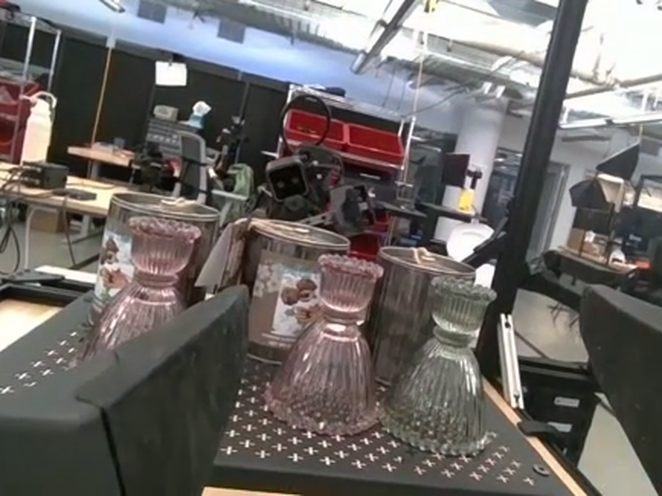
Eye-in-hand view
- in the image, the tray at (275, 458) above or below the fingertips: Below.
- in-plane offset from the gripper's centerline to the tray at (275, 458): 59 millimeters left; 132 millimeters down.
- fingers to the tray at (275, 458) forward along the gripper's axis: 89 millimeters.
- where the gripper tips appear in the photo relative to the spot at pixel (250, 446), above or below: Above.
